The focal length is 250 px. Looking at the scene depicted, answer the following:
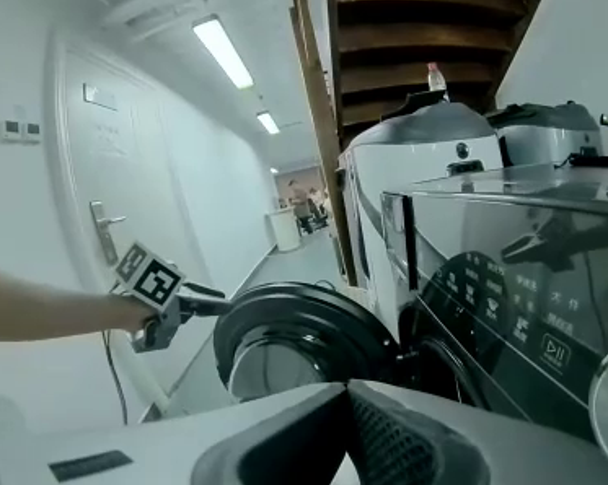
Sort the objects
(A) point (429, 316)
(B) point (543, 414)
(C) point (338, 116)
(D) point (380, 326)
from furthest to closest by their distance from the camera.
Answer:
(C) point (338, 116) → (D) point (380, 326) → (A) point (429, 316) → (B) point (543, 414)

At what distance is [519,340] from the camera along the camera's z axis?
10.7cm

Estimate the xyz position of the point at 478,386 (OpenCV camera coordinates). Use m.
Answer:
(0.147, 0.126, 0.159)

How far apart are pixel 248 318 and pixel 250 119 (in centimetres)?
462.1

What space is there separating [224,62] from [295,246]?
2.986m

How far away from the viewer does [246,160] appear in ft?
13.746

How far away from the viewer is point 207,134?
288.3cm

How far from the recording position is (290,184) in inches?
172.45

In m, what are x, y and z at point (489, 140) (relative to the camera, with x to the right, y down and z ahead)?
(0.612, -0.362, 0.662)

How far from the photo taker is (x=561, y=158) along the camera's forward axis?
2.192 feet

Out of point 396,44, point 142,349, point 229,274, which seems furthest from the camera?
point 229,274

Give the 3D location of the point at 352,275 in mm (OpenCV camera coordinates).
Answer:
(372, 257, 1855)

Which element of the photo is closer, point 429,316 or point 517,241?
point 517,241

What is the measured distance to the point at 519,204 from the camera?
4.03 inches

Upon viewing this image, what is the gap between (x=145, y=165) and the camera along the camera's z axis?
5.510 ft

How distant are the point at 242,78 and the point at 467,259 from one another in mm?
2907

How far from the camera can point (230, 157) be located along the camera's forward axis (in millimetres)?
3522

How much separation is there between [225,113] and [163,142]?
196.1 centimetres

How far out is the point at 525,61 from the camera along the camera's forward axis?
0.974m

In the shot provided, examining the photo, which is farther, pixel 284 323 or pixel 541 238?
pixel 284 323

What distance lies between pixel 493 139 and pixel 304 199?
3743 mm

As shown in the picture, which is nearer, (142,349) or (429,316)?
(429,316)

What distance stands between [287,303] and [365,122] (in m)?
1.570
